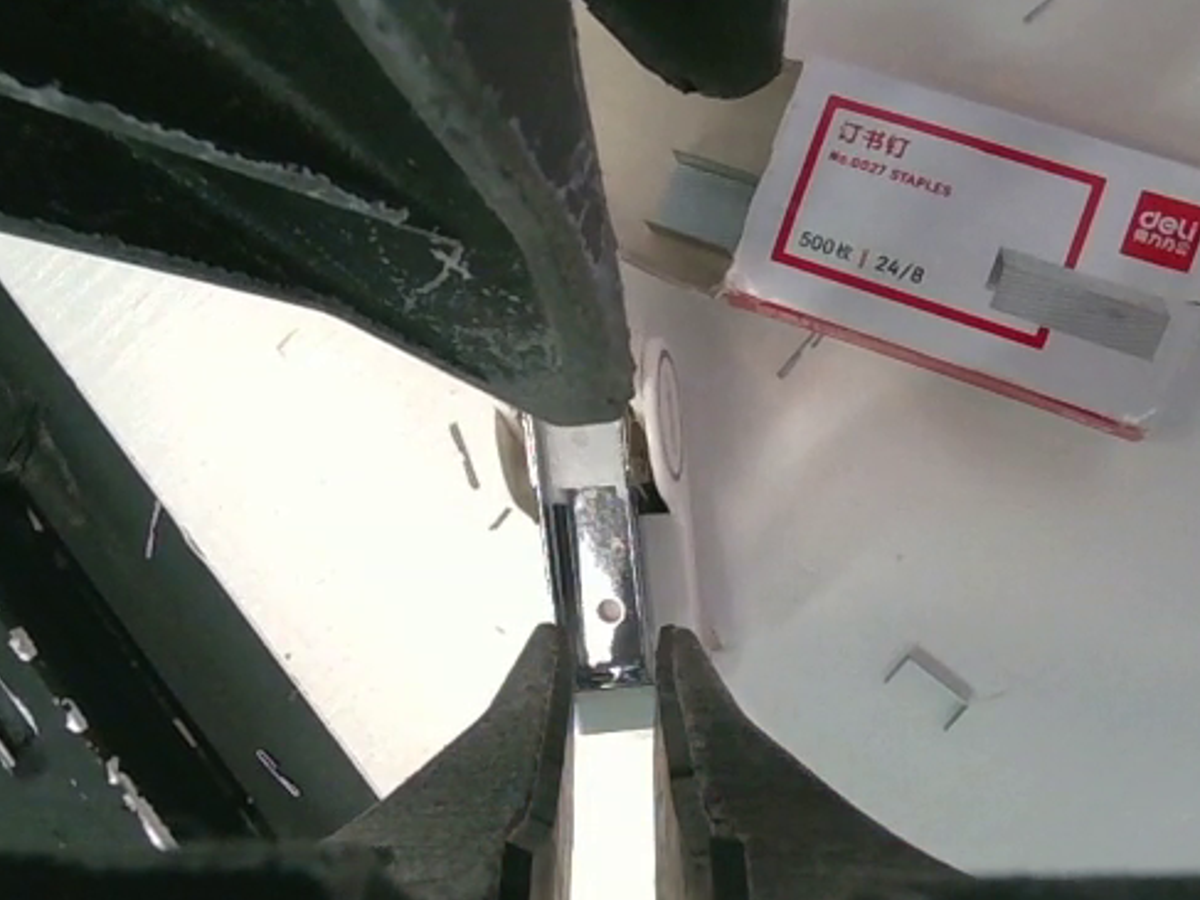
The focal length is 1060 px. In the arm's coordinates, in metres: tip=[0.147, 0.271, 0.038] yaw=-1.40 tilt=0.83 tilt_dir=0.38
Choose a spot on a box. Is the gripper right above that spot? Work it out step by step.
Box: pixel (972, 240)
Going straight down, the gripper lands at: (662, 609)
Error right in the picture ≈ 0.048 m
Error up in the picture ≈ 0.058 m
Picture right, in the arm's axes = (cos(yaw), sin(yaw)) = (cos(-1.40), sin(-1.40)) = (0.170, -0.985)
Picture up, in the arm's axes = (-sin(yaw), cos(yaw)) = (0.985, 0.170)
Move = error right × picture right + error up × picture up = 0.048 × (0.170, -0.985) + 0.058 × (0.985, 0.170) = (0.065, -0.037) m
Goal = tip + move = (0.147, 0.271) + (0.065, -0.037) = (0.212, 0.234) m
Distance to move = √(0.065² + (-0.037)²) = 0.075 m
Lined up (within 0.02 m)? 0.075 ≥ 0.02, so no
